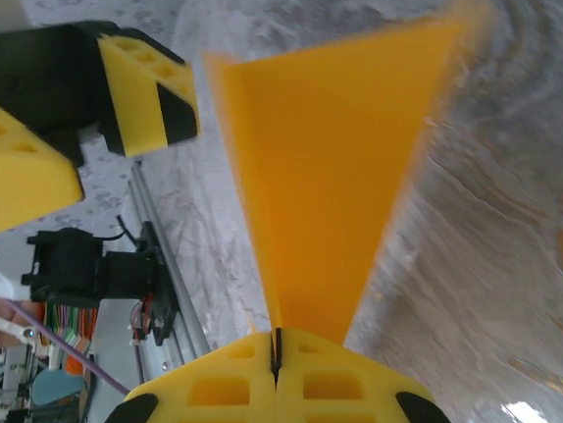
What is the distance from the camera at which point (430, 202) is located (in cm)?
17.8

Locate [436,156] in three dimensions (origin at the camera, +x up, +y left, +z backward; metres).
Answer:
(0.025, -0.072, -0.178)

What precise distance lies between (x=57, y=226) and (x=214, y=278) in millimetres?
536

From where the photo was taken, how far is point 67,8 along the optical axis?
58.5 cm

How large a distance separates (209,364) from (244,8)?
1.282 ft

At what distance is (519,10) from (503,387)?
14.7 cm

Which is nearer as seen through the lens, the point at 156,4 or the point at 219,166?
the point at 219,166

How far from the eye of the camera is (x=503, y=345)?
0.475 feet

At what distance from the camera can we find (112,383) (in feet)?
1.381

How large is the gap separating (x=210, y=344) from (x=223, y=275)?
0.068 meters

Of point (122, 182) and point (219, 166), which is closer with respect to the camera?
point (219, 166)

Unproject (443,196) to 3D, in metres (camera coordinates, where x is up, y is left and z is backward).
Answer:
(0.007, -0.073, -0.173)

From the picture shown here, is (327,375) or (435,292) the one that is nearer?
(327,375)

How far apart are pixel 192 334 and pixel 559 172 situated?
1.155 ft

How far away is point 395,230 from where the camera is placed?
0.635 feet

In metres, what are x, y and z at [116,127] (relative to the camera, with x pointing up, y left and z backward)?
(0.043, 0.084, -0.190)

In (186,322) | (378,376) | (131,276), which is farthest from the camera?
(131,276)

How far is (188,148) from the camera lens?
47.9 centimetres

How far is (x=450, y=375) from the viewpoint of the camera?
161 mm

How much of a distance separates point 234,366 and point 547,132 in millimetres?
138

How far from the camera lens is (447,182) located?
172 millimetres

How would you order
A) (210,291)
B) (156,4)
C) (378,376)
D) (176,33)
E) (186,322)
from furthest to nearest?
(156,4)
(176,33)
(186,322)
(210,291)
(378,376)

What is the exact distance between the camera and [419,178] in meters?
0.185
